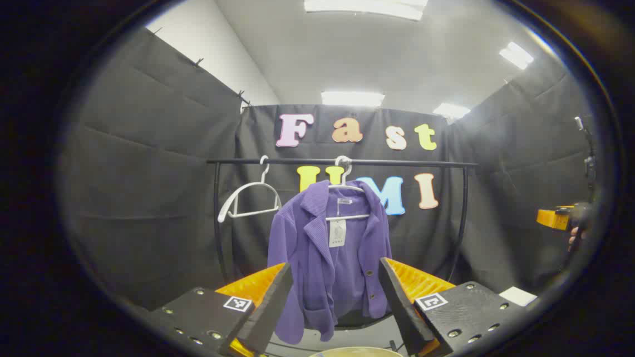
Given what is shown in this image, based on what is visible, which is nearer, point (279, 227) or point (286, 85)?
point (279, 227)

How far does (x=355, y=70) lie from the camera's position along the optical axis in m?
2.365

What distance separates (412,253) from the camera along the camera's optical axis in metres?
1.093

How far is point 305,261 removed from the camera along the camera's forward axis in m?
0.423

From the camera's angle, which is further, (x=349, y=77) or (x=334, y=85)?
(x=334, y=85)

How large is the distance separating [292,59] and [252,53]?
0.648 metres

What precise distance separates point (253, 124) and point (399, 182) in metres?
1.317

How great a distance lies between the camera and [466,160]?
3.403 ft

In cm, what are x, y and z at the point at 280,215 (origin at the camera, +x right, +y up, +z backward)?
(-8.7, -9.9, -40.5)

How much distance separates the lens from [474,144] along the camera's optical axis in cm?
92.1

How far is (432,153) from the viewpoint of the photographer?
1277 millimetres

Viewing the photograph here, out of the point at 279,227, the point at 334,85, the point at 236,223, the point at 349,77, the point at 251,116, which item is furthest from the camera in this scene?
the point at 334,85

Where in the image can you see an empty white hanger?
(250, 198)

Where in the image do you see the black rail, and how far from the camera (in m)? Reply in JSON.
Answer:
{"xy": [307, 161], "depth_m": 0.557}

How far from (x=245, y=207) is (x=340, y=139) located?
0.930 meters

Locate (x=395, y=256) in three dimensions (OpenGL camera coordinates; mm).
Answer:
(561, -659, -1093)

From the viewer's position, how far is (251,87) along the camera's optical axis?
6.746ft

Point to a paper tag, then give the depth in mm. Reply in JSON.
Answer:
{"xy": [337, 232], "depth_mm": 507}

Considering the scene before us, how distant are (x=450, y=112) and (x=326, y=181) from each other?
404.1cm

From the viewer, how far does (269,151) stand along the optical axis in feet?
4.439

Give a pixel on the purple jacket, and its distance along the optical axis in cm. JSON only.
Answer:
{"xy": [329, 254], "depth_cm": 39.5}
